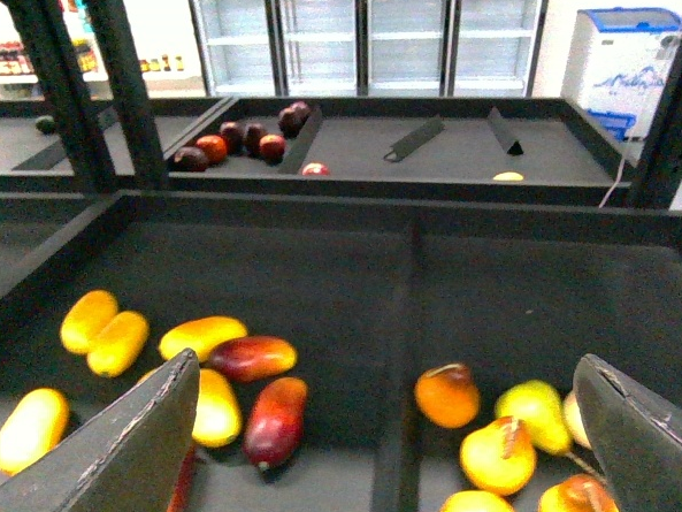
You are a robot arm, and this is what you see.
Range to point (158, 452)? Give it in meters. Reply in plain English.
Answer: The camera is separated from point (158, 452) by 0.081 meters.
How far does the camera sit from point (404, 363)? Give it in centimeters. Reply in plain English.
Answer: The camera is separated from point (404, 363) by 59.5 centimeters.
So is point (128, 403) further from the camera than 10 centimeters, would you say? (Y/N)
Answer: N
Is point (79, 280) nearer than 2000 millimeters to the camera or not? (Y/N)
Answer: Y
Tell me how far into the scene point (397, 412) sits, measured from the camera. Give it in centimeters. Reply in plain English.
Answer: Along the camera's viewing axis, point (397, 412) is 52.0 centimeters out.
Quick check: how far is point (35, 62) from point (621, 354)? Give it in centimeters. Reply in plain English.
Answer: In the real scene, point (35, 62) and point (621, 354) are separated by 114.0 centimeters, point to point.
